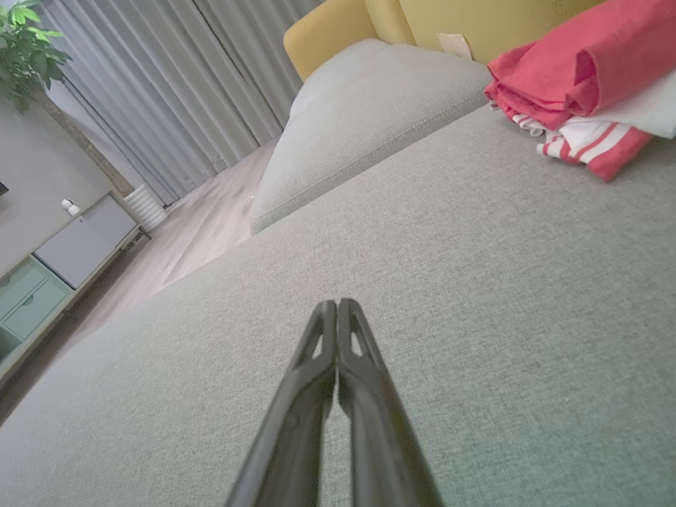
What's the front-to-back distance from the spot at pixel (x=621, y=287) to the spot at pixel (x=313, y=62), relative to the camera? Give it in cm.
Answer:
256
Looking at this photo, what's the depth of the spot at pixel (x=279, y=64)? Give it in cm.
Answer:
355
Identify whichever of the spot at pixel (x=105, y=124) and the spot at pixel (x=245, y=366) lies farther from the camera.
Answer:
spot at pixel (x=105, y=124)
